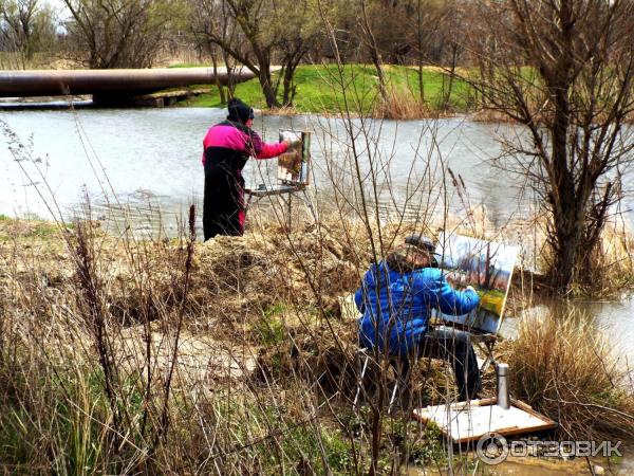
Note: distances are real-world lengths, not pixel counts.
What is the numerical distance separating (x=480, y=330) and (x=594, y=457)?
1139mm

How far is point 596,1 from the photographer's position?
761 cm

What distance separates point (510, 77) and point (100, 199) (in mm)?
7204

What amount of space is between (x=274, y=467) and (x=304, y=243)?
13.1ft

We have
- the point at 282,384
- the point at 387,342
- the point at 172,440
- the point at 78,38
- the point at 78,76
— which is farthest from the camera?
the point at 78,38

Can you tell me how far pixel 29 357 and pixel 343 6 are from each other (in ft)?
76.6

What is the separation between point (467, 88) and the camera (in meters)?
8.77

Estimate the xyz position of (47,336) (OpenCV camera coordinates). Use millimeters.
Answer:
(-1182, 433, 4121)

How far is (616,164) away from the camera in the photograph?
793cm

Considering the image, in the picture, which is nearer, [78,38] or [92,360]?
[92,360]

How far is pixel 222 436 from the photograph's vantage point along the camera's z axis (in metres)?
3.77

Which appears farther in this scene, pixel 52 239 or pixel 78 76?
pixel 78 76

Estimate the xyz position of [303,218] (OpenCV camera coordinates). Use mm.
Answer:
(-131, -194, 9344)

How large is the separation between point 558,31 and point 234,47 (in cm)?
2133

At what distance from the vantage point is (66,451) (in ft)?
12.8

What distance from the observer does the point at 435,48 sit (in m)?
33.3

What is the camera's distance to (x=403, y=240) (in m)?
8.00

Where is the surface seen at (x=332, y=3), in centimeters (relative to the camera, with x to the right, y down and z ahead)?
(44, -677, 2725)

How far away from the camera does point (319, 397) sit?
18.2ft

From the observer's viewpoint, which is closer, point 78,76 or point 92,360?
point 92,360

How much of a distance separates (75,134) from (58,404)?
1674cm

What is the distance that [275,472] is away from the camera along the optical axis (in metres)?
3.87

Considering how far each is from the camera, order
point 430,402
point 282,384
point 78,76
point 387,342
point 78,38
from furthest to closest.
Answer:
point 78,38
point 78,76
point 430,402
point 282,384
point 387,342
